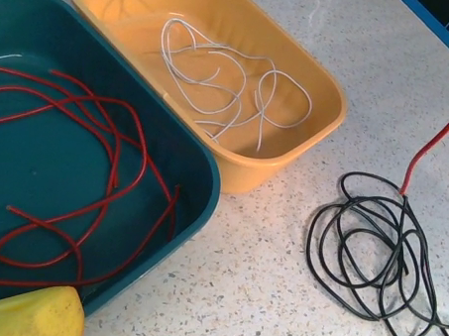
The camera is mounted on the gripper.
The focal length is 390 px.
Suppose the right side of the image were blacked out. Would the part of the dark teal plastic tray at (39, 165) be hidden?
no
If this image were projected onto a see-through screen, is the dark teal plastic tray at (39, 165) on the left or right for viewers on the projector's side?
left
